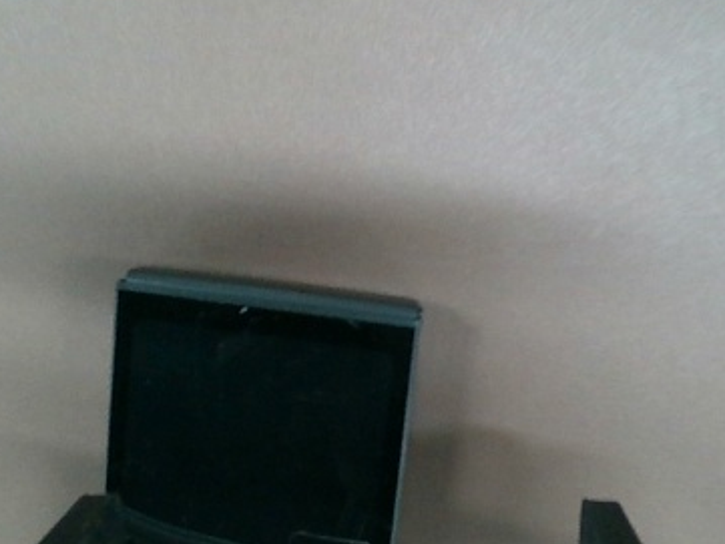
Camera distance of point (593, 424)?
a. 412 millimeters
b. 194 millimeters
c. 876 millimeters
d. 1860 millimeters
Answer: b. 194 millimeters
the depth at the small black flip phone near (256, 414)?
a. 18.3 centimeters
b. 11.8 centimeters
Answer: a. 18.3 centimeters
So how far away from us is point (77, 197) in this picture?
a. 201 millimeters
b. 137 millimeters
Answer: a. 201 millimeters
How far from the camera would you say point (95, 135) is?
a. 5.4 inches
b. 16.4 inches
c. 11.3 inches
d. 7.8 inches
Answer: d. 7.8 inches
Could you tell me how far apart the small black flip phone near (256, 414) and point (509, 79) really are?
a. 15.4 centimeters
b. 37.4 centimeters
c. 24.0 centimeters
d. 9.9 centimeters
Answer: d. 9.9 centimeters
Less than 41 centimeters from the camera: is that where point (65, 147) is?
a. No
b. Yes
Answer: b. Yes
